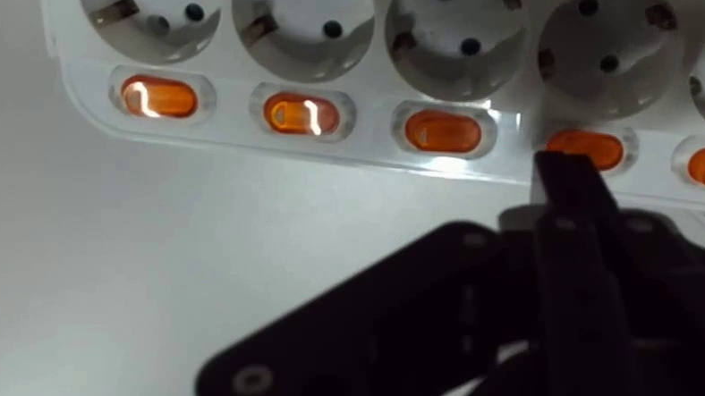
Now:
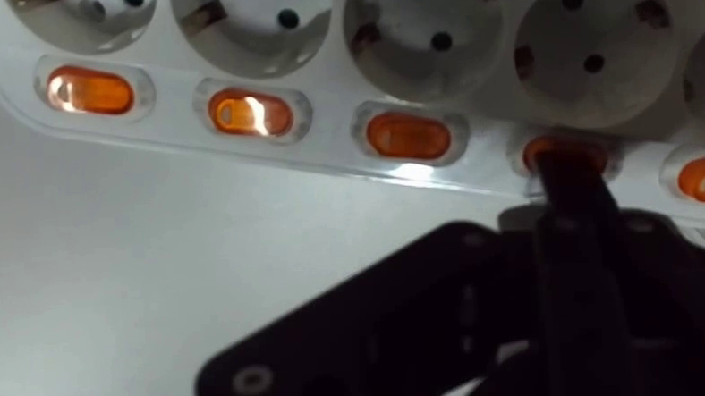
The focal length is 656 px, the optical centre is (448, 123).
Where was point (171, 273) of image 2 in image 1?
[220, 267]
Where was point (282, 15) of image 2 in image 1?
[327, 26]
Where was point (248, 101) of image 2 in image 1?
[299, 103]
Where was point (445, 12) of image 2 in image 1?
[474, 20]
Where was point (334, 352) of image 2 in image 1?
on the gripper
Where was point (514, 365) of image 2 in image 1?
on the gripper
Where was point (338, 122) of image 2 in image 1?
[380, 121]
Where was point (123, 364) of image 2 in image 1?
[174, 353]
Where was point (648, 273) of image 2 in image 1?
on the gripper
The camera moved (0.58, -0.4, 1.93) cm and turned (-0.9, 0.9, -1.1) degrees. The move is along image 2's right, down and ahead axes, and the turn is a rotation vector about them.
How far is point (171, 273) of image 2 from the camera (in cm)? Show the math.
In image 1: (220, 267)
Lens distortion: small
Without the rotation = (220, 267) rotated by (0.9, -0.9, 1.1) degrees = (207, 253)
Parallax in x = 207 − 171 = 36 px
Pixels from centre = 207 − 448 = -241 px
Depth = (focal length × move right − pixels from centre × move ahead) / parallax = (656 × 0.58 − (-241) × 1.93) / 36 = (380.48 − (-465.13)) / 36 = 845.61 / 36 = 23.5 cm
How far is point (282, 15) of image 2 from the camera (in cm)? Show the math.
In image 1: (327, 26)
Lens distortion: small
Without the rotation = (327, 26) rotated by (0.9, -0.9, 1.1) degrees = (318, 13)
Parallax in x = 318 − 282 = 36 px
Pixels from centre = 318 − 448 = -130 px
Depth = (focal length × move right − pixels from centre × move ahead) / parallax = (656 × 0.58 − (-130) × 1.93) / 36 = (380.48 − (-250.9)) / 36 = 631.38 / 36 = 17.5 cm
